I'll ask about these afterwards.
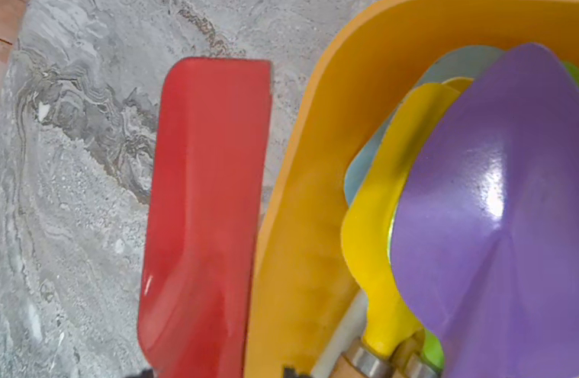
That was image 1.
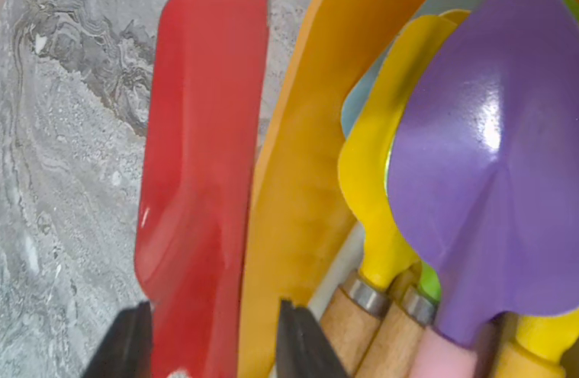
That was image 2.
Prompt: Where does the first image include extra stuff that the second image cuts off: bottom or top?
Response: top

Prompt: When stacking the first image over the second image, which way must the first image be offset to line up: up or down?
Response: up

